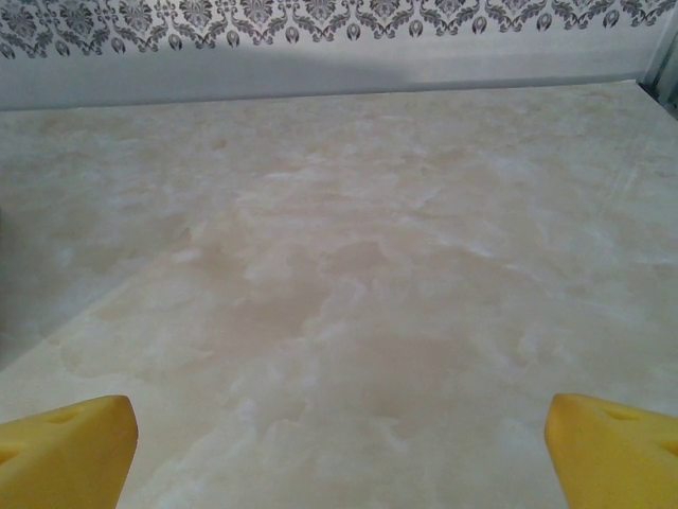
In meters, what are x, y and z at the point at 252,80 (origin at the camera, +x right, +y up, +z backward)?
(-0.091, 0.187, -0.434)

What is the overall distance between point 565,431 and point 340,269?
0.530ft

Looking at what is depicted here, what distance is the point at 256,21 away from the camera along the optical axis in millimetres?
398

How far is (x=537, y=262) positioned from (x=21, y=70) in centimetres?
53.3

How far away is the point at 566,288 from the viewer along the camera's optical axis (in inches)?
8.62

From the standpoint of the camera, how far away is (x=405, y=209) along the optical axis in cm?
27.3

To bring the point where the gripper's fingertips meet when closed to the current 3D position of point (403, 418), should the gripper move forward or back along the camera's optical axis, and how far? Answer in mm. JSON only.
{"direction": "forward", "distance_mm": 83}

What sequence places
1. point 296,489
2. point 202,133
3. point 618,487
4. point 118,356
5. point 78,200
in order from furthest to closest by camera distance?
1. point 202,133
2. point 78,200
3. point 118,356
4. point 296,489
5. point 618,487

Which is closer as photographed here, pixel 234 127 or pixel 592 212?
pixel 592 212

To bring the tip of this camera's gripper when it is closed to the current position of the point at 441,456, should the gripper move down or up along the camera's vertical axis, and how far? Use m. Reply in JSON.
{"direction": "down", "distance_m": 0.043}

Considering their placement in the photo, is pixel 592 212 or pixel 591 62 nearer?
pixel 592 212

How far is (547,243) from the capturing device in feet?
0.80

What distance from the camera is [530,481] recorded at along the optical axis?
15.6 cm

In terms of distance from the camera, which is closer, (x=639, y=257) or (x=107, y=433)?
(x=107, y=433)

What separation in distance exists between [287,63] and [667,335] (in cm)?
38.8

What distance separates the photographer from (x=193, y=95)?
446 millimetres

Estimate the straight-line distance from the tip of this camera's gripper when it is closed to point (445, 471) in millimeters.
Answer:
92

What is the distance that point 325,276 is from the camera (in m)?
0.24

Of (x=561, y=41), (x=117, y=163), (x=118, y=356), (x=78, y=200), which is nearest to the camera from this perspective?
(x=118, y=356)

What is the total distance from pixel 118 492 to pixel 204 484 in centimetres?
8.5

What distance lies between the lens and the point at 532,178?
28.7 centimetres

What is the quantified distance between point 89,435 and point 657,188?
1.090 feet

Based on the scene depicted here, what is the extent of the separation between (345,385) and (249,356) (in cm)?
5.0

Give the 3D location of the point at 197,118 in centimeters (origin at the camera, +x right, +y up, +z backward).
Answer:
(-13.1, 13.0, -38.4)

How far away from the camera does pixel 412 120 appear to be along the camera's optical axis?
1.165 ft

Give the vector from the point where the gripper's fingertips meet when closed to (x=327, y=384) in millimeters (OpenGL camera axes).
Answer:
(-6, -22, -96)

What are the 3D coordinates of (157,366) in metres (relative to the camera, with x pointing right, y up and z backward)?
(-0.089, -0.052, -0.202)
